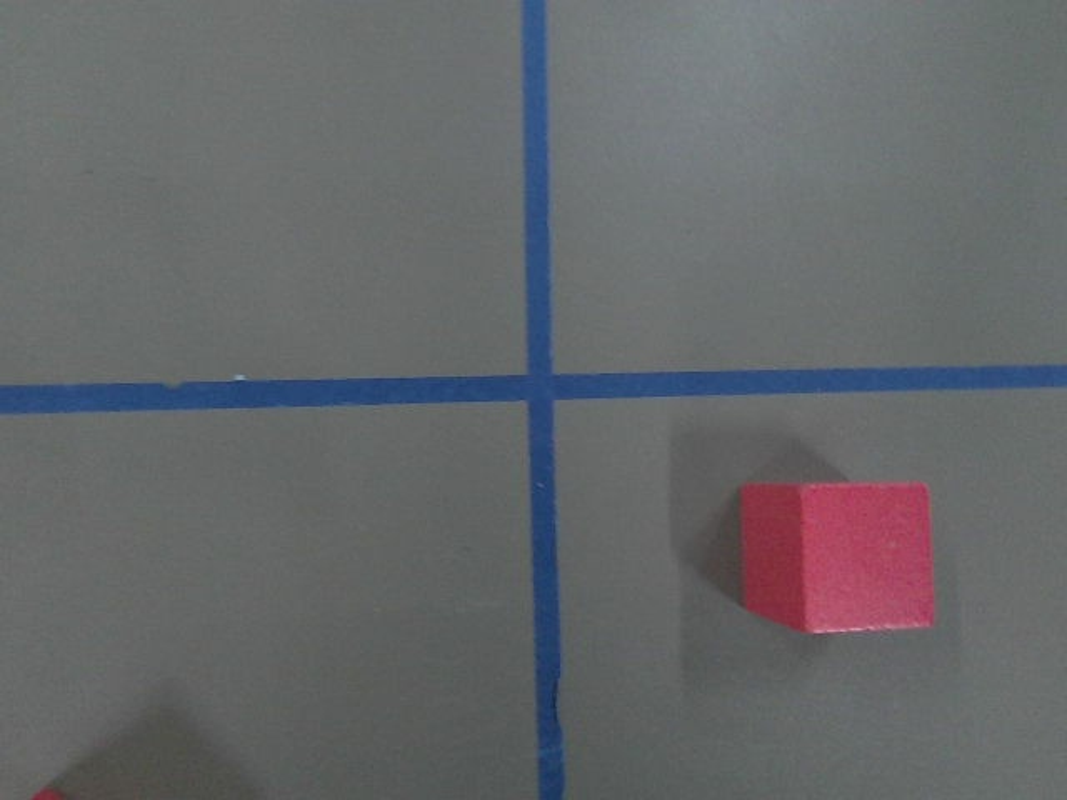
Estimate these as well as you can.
The red block located at 836,554 is roughly 0.07 m across.
